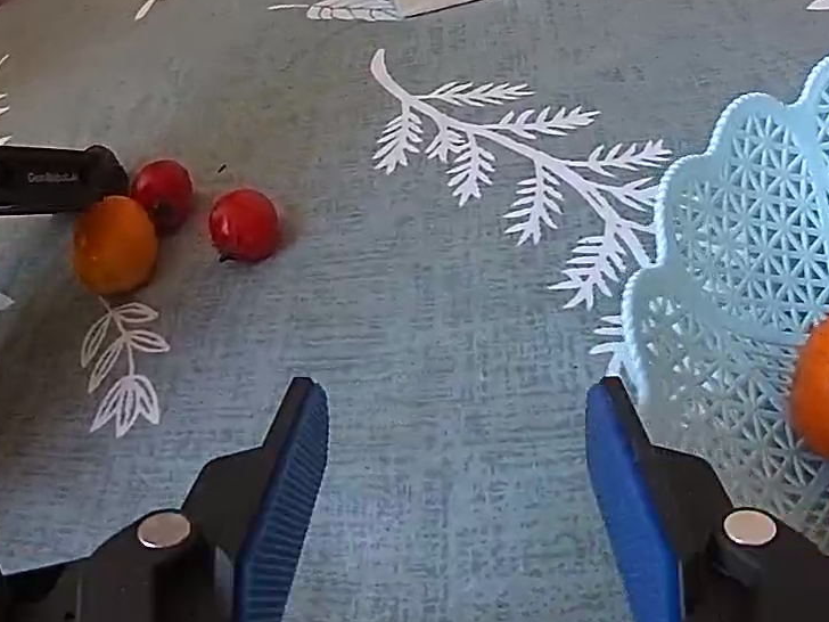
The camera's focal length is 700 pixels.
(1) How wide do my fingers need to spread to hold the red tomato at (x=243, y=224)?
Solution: I'd put it at 1 in.
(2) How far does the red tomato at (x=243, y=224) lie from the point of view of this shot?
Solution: The red tomato at (x=243, y=224) sits about 10 in away.
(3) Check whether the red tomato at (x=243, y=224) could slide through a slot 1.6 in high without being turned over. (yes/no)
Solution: Yes.
